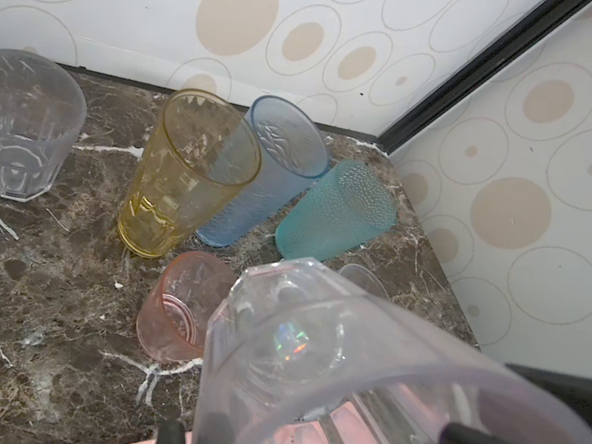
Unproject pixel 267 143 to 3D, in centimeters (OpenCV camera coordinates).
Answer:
(-2.8, -6.2, 33.5)

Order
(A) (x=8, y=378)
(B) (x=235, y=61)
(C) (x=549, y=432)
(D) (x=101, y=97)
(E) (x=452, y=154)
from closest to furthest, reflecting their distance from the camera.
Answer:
(C) (x=549, y=432) → (A) (x=8, y=378) → (D) (x=101, y=97) → (B) (x=235, y=61) → (E) (x=452, y=154)

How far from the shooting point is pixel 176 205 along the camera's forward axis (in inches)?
10.90

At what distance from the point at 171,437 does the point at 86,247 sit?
28.1cm

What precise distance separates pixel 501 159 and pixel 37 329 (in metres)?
0.710

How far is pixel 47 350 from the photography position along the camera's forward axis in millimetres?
255

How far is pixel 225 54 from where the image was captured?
0.516 m

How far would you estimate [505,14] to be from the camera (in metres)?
0.671

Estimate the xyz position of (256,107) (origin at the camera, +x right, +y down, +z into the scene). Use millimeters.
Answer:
(-36, -89, 326)

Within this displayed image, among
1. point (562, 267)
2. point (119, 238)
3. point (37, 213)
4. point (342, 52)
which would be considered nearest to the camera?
point (37, 213)

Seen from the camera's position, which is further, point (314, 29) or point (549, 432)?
point (314, 29)

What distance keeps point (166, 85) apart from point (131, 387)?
1.224 feet

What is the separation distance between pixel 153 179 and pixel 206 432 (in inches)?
8.86

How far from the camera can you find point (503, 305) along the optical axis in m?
0.715

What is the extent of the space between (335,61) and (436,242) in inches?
14.32

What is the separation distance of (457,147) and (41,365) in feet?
2.375

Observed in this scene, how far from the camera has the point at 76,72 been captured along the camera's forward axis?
40.1cm

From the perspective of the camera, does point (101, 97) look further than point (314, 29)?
No

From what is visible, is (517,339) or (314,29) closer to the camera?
(314,29)

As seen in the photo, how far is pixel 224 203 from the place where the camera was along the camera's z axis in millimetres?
284

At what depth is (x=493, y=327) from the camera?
723 millimetres

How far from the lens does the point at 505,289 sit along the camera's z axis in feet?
2.345

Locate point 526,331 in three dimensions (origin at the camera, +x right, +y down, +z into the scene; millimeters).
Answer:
(329, 155, 694)
